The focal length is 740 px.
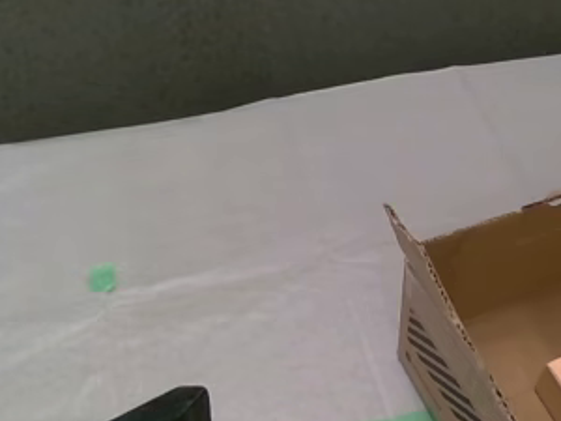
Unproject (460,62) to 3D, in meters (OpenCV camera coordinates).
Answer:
(0.244, -0.200, 0.995)

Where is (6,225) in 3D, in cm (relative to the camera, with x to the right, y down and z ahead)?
(-20.8, 1.4, 61.4)

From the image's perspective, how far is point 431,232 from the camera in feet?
1.908

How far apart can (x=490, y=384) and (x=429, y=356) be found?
12.0cm

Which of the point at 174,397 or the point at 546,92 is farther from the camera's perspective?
the point at 546,92

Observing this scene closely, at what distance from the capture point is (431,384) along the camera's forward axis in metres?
0.445

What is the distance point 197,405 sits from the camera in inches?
4.02

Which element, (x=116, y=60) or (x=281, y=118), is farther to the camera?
(x=116, y=60)

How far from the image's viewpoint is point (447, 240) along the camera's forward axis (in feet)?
1.420

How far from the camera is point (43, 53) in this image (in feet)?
2.969

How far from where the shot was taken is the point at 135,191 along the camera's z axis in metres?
0.633

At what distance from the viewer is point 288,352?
20.13 inches

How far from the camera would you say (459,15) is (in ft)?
3.130

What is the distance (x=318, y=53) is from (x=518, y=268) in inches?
21.36

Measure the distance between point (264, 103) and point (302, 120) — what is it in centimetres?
4.0

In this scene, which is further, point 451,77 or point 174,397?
point 451,77

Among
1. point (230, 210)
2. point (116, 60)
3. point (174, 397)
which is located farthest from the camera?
point (116, 60)

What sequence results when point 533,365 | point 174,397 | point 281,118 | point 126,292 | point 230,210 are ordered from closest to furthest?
point 174,397
point 533,365
point 126,292
point 230,210
point 281,118

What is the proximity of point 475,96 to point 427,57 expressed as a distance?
297 mm

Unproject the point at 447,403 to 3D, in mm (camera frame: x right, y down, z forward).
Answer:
(100, 116, 427)

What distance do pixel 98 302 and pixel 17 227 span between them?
105mm

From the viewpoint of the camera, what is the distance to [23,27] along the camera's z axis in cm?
88.2

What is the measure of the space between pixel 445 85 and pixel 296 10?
0.273 metres
